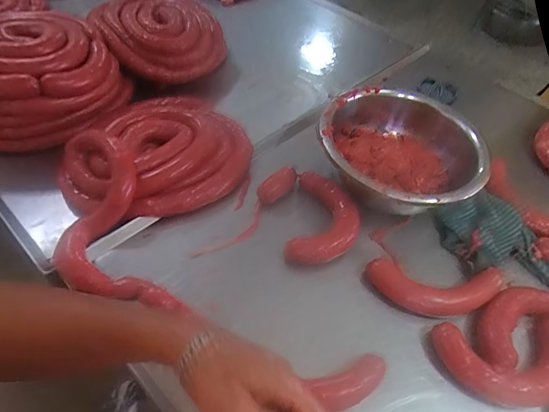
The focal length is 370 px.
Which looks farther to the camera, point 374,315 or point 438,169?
point 438,169

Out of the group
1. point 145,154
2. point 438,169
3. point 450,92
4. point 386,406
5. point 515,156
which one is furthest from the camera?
point 450,92

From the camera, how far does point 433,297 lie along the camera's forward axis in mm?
541

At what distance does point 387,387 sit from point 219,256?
298 millimetres

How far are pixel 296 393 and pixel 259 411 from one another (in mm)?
30

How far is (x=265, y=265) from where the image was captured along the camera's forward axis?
0.572 m

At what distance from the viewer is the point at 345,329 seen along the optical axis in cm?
52.6

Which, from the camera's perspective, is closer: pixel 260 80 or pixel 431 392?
pixel 431 392

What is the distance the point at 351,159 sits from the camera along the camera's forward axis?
66.4 cm

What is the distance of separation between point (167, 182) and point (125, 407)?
82.2 centimetres

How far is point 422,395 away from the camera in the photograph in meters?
0.478

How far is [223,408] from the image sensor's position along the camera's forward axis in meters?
0.271

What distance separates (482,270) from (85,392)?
3.490 feet

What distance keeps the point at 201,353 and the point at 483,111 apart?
1.132 metres

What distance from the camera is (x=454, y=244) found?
614 millimetres

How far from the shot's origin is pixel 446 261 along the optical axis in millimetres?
610

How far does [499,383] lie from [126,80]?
2.827ft

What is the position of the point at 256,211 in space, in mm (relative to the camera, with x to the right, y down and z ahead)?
(-30, 9, 630)

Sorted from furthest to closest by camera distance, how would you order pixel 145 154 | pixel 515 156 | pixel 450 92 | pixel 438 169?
pixel 450 92 > pixel 515 156 > pixel 438 169 > pixel 145 154

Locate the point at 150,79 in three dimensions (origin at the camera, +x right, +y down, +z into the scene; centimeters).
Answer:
(-27.7, -28.5, 83.1)

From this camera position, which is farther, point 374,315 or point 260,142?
point 260,142

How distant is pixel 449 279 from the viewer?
596mm

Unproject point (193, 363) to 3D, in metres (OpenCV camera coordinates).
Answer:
(-0.061, 0.118, 0.278)
